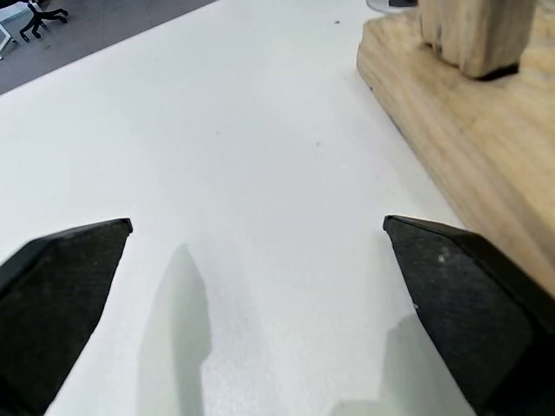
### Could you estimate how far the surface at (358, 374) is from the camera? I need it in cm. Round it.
8 cm.

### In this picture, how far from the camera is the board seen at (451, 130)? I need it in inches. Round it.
4 in.

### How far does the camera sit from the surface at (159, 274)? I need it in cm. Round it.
11 cm.

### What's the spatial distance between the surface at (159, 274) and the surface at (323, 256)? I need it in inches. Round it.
3 in.

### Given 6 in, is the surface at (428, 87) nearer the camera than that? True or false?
True.

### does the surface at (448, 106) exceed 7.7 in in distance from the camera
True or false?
False.

